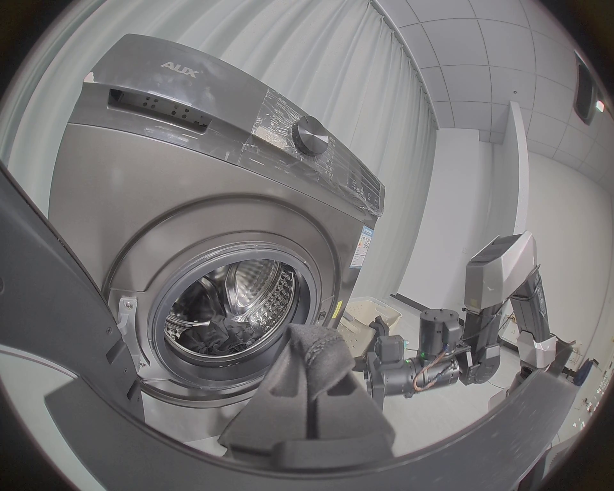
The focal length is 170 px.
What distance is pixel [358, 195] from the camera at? ~32.1 centimetres
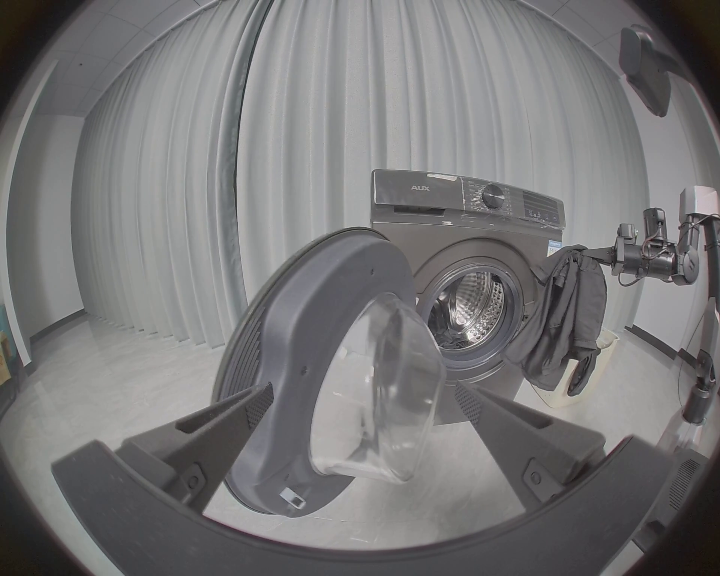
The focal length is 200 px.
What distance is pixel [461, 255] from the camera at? ~45.3 centimetres
